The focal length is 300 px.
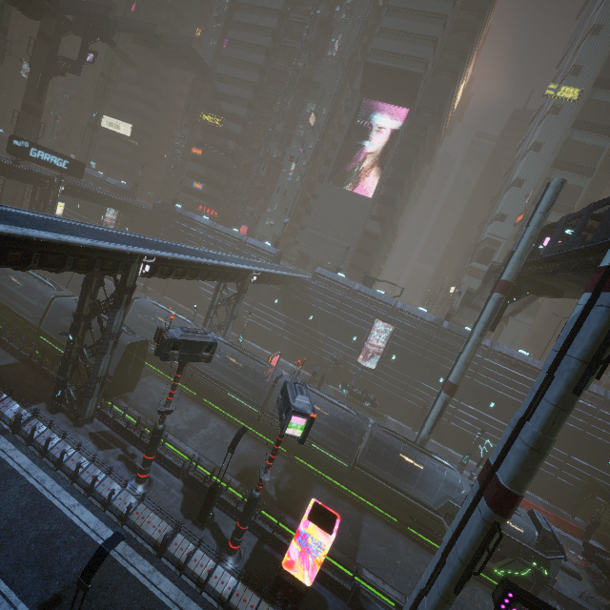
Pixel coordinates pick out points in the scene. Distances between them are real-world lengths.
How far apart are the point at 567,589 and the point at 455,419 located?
1622 centimetres

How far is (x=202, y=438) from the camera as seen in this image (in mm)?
24000

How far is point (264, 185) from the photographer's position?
58.9m

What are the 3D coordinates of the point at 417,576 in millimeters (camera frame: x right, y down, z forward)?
(7366, 17684, 19891)

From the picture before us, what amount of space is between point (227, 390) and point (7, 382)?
14646 millimetres

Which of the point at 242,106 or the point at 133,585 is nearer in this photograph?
the point at 133,585

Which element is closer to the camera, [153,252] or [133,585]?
[133,585]

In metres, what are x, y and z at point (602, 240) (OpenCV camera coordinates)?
(13.89, -3.00, 14.22)

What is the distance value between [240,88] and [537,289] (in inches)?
2250

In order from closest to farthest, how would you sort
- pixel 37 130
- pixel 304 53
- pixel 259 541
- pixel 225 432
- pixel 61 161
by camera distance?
pixel 259 541 → pixel 225 432 → pixel 61 161 → pixel 37 130 → pixel 304 53

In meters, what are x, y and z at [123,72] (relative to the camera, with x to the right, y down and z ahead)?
(-38.88, -49.70, 65.31)

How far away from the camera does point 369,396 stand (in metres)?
39.3

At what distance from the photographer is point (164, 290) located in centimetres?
4919

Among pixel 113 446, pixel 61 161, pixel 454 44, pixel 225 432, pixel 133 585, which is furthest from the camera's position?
pixel 454 44

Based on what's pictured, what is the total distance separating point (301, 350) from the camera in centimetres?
4288

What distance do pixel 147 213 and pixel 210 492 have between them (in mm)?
47563

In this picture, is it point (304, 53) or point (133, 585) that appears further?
point (304, 53)

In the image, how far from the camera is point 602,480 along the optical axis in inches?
1297

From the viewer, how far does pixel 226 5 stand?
5672 centimetres

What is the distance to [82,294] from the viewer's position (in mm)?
18438

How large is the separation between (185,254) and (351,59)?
173 feet

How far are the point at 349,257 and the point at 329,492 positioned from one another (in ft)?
121

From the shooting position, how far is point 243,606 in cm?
1320
